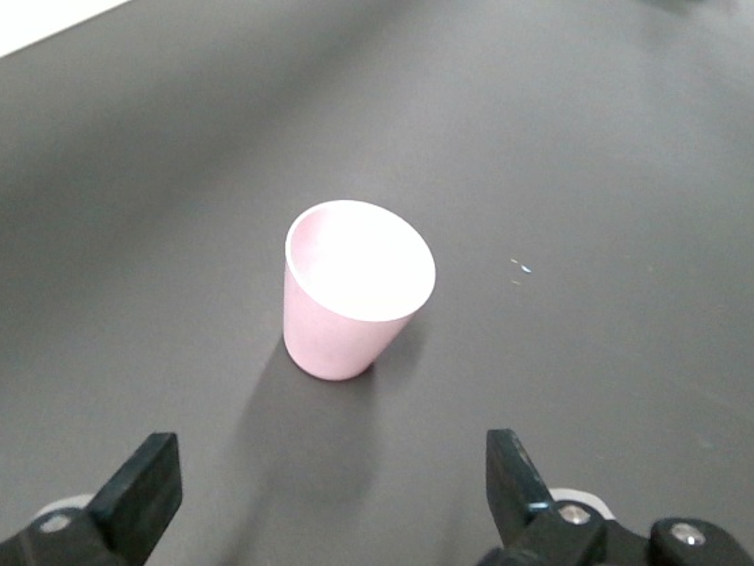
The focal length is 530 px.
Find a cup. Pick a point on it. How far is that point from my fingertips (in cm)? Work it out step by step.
Where the fingertips would meet: pixel (335, 466), depth ~ 16.4 cm
Cup: pixel (359, 267), depth ~ 30.5 cm
Forward = object depth - fingertip depth = 30.5 - 16.4 = 14.1 cm
Right of the fingertips ~ 0.5 cm
Down from the fingertips ~ -6.2 cm
Straight-line distance = sqrt(forward**2 + right**2 + down**2) = sqrt(14.1**2 + 0.5**2 + (-6.2)**2) = 15.4 cm
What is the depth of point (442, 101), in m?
0.530
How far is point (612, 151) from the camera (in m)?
0.561
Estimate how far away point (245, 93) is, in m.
0.455
